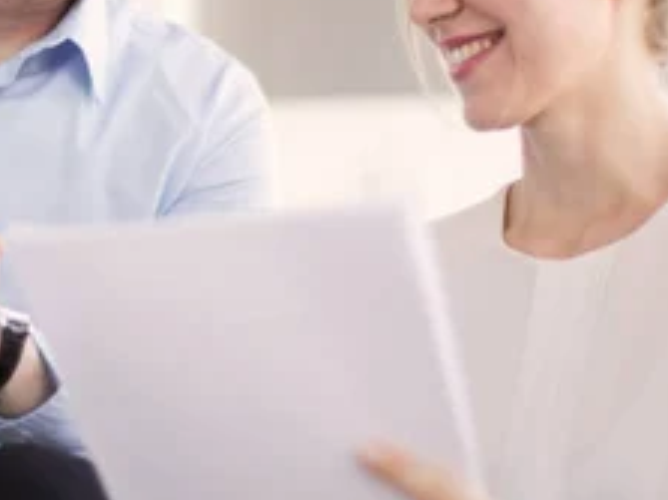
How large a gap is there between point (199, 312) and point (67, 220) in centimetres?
66

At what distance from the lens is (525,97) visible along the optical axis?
1.41m

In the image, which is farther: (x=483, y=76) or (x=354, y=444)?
(x=483, y=76)

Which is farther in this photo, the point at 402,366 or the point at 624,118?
the point at 624,118

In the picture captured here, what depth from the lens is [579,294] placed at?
136 cm

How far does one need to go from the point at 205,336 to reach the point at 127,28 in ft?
2.65

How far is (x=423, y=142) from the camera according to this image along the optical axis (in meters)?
3.43

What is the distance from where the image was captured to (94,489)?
1094 mm

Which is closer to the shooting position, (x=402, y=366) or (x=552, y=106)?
(x=402, y=366)

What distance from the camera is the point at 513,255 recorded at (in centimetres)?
143

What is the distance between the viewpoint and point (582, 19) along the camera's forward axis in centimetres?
141

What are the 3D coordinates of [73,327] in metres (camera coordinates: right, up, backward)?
(-0.13, -0.04, -0.94)

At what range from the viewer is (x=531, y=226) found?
1458mm

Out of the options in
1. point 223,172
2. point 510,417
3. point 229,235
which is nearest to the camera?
point 229,235

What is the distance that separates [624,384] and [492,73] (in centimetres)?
26

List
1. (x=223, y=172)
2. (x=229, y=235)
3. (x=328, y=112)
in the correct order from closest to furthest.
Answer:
(x=229, y=235), (x=223, y=172), (x=328, y=112)

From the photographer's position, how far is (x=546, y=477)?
1.30 meters

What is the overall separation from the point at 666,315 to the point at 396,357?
46cm

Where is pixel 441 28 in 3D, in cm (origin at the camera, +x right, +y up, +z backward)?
(8, 17, -143)

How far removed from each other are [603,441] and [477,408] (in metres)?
0.12

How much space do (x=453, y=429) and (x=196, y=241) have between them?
151mm

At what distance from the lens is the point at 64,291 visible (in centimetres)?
93

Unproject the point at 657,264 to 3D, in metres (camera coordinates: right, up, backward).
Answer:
(0.22, -0.01, -1.33)
